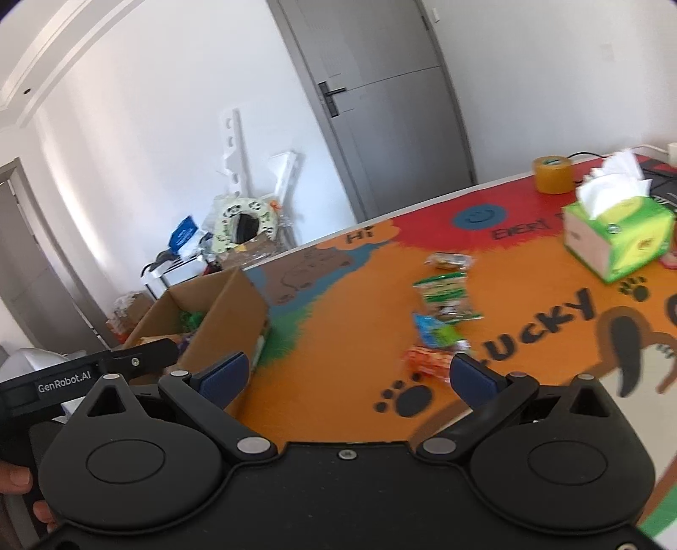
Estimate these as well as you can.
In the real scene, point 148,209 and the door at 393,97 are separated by 181.1cm, point to point.
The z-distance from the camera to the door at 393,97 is 164.6cm.
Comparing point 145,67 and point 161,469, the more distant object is point 145,67.
